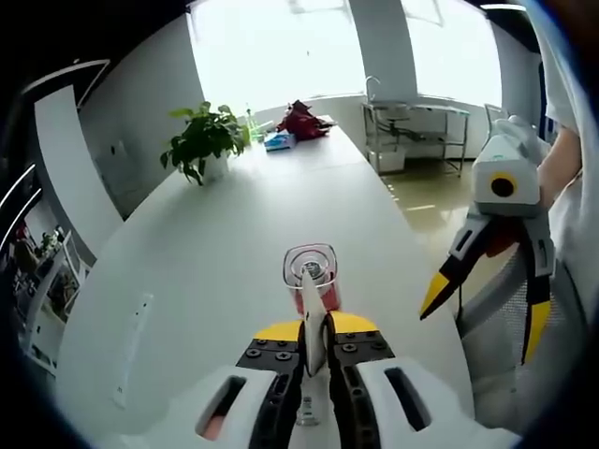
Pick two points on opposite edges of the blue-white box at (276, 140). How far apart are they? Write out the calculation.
Real size ≈ 15.9 cm
Edges: (263, 144), (295, 137)
Size in pixels = sqrt((295 - 263)^2 + (144 - 137)^2) = 33 px
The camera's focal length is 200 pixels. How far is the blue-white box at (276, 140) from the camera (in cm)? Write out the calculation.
Depth = focal length * real size / size in pixels = 200 * 15.9 / 33 = 96.4 cm
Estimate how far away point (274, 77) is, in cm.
167.6
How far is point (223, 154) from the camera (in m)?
0.742
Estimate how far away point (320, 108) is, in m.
1.849
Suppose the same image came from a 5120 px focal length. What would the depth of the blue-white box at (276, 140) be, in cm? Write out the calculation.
Depth = focal length * real size / size in pixels = 5120 * 15.9 / 33 = 2466.9 cm
